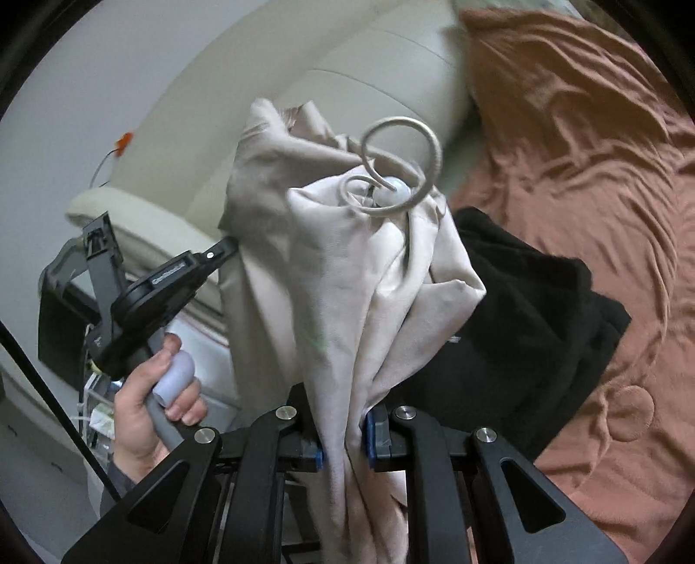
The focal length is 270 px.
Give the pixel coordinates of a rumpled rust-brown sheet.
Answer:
(587, 152)

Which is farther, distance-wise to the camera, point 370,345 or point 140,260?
point 140,260

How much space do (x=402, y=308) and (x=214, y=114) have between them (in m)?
0.612

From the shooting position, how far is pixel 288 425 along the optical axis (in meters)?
0.073

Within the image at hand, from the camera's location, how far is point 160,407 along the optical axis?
161 mm

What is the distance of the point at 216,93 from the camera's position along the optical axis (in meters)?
0.426

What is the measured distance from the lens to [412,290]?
9.3cm

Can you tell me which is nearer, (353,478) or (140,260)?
(353,478)

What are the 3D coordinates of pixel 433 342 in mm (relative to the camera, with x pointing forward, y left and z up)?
(92, -32, -18)

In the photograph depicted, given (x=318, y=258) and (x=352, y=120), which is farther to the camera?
(x=352, y=120)

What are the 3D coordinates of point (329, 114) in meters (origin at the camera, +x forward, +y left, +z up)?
(0.479, 0.034, 0.379)

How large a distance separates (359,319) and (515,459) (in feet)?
0.211

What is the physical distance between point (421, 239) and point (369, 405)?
65mm

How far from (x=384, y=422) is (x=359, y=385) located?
0.015 meters

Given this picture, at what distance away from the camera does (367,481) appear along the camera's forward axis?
0.079 meters

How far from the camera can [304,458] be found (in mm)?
65

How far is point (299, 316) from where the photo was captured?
0.081 m

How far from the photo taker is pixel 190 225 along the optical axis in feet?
1.742
